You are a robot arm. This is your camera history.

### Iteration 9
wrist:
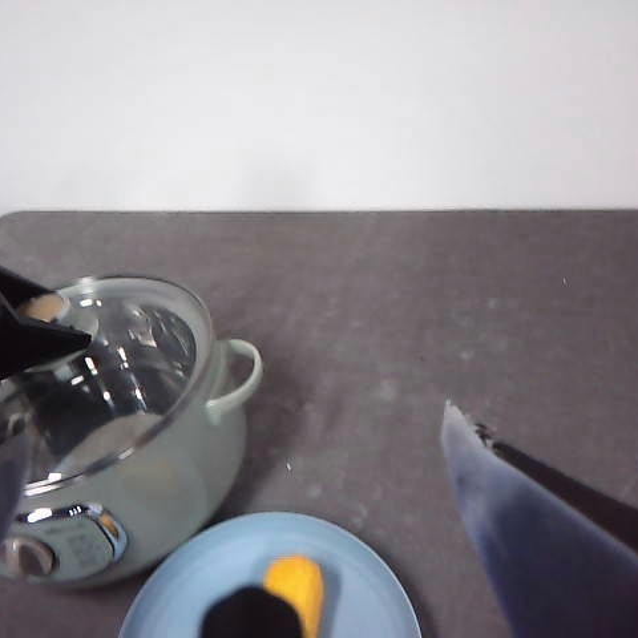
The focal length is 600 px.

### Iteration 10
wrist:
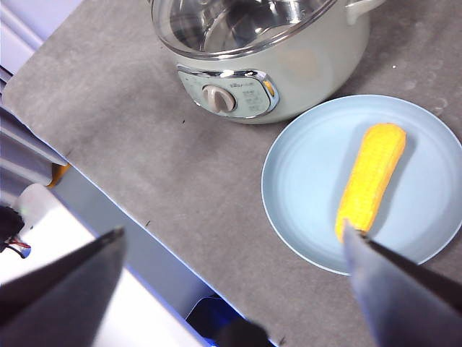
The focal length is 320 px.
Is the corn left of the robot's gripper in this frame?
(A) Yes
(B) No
B

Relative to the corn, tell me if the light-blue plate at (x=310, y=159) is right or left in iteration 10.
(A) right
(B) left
B

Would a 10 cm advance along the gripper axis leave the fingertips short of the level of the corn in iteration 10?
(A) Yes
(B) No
A

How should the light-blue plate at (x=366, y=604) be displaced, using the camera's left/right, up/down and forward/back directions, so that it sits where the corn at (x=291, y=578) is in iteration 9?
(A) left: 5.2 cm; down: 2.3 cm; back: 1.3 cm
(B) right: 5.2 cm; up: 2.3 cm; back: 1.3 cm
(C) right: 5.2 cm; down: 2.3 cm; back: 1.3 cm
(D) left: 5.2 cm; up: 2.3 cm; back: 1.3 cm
D

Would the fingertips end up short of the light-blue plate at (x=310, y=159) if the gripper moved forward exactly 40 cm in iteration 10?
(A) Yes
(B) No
B

